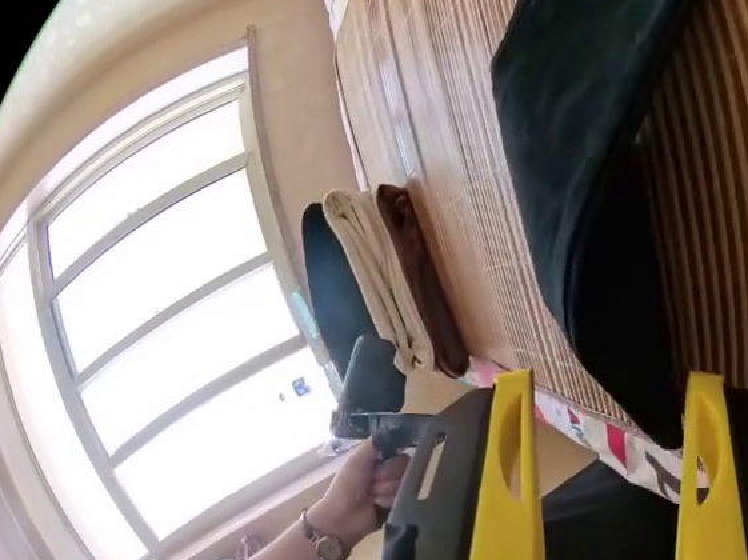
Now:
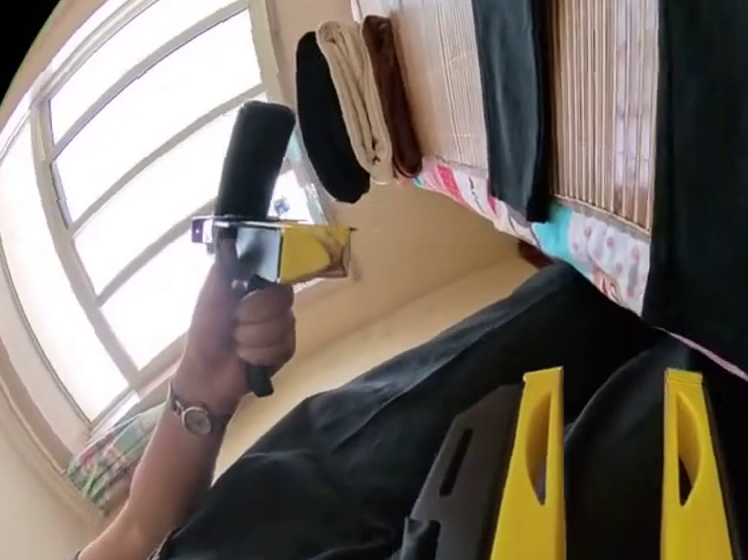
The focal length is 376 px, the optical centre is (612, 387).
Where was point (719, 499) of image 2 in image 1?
moved
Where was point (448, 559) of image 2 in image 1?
on the gripper
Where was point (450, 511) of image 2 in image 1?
on the gripper
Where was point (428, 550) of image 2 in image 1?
on the gripper
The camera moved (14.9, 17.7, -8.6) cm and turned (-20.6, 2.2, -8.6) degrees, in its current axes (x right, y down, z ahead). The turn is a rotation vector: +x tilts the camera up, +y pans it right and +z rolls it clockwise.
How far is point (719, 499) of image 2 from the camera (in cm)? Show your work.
Match in image 1: it moved, so can't triangulate
Estimated depth: about 7.8 cm
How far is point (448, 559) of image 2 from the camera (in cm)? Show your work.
Match in image 1: it moves with the camera, so can't triangulate
Estimated depth: about 6.5 cm
